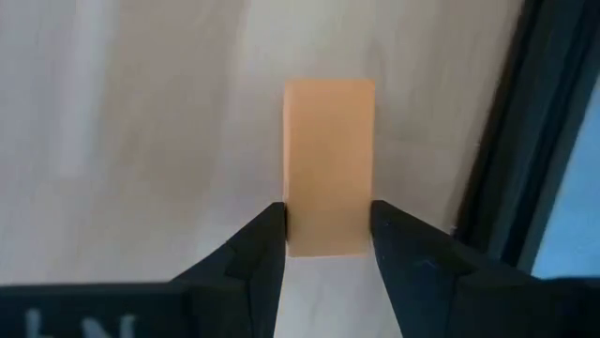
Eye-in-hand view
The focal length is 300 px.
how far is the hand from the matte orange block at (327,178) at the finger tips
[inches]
0.8 inches
